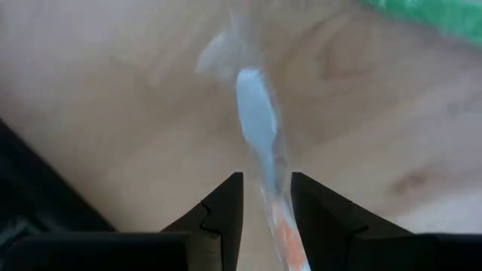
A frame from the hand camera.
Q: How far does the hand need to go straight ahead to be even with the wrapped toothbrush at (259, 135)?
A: That'd be 1.0 cm.
